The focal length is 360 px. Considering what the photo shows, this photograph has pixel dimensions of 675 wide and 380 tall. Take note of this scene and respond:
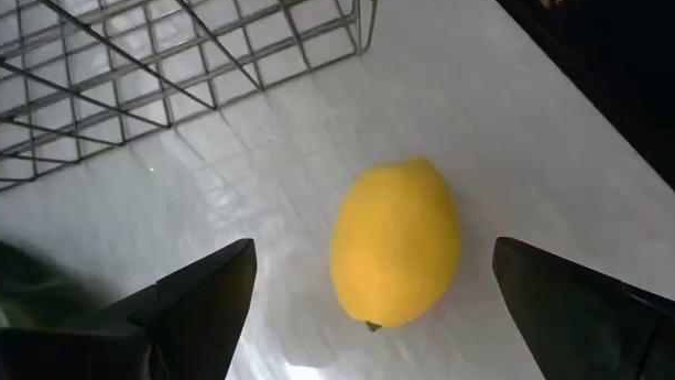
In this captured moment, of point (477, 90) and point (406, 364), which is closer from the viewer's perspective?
point (406, 364)

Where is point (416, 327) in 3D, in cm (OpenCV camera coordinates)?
(3.5, 6.0, 15.5)

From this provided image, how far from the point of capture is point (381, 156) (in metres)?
0.175

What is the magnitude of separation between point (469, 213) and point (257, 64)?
136 mm

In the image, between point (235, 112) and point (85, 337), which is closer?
point (85, 337)

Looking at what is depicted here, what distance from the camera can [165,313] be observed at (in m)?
0.064

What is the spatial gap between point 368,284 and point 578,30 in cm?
16.7

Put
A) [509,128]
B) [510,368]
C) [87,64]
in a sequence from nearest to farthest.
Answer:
1. [510,368]
2. [509,128]
3. [87,64]

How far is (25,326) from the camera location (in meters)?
0.153

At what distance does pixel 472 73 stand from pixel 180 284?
0.165 meters

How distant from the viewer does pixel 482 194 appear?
0.164 m

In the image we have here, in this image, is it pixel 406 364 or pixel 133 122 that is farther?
pixel 133 122

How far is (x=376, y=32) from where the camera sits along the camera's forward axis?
0.629 ft

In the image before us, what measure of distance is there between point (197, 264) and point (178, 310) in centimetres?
2.0

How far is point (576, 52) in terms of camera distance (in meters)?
0.173

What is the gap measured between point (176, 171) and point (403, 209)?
0.130 metres

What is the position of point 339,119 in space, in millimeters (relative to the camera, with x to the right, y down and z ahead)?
(1, -36, 183)

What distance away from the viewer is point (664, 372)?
5.5 cm

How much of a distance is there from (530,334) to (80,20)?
0.924ft

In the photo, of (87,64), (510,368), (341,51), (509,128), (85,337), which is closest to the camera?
(85,337)

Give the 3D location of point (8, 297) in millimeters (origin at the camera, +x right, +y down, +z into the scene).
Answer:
(-148, 49, 160)

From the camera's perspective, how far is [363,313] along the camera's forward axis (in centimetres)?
12.7

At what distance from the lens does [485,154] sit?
16.8 cm
